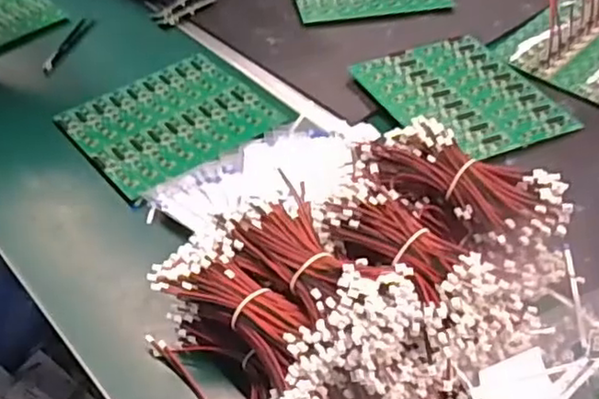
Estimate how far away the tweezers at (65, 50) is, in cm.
80.1
